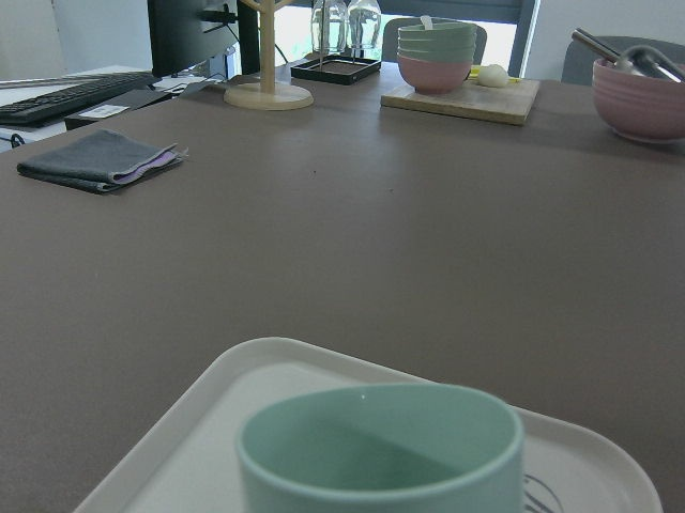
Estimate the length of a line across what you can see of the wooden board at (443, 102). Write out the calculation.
Physical size ≈ 26.1 cm
Edge pixels: (381, 102), (532, 102)
Size in pixels = 532 − 381 = 151 px
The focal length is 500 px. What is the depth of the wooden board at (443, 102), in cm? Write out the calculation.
Distance = focal length × physical size / size in pixels = 500 × 26.1 / 151 = 86.4 cm
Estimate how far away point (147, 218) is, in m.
0.447
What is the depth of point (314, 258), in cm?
40.2
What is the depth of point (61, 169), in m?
0.501
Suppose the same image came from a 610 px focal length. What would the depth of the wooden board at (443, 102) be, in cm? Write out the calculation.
Distance = focal length × physical size / size in pixels = 610 × 26.1 / 151 = 105.4 cm
